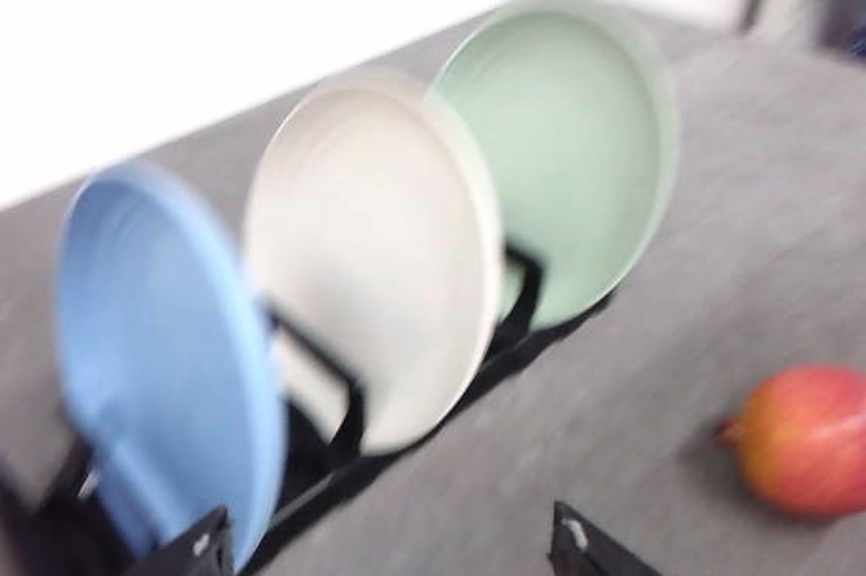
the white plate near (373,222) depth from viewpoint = 0.423 m
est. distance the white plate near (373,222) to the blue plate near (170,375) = 0.149 m
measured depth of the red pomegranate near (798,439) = 0.360 m
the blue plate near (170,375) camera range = 0.388 m
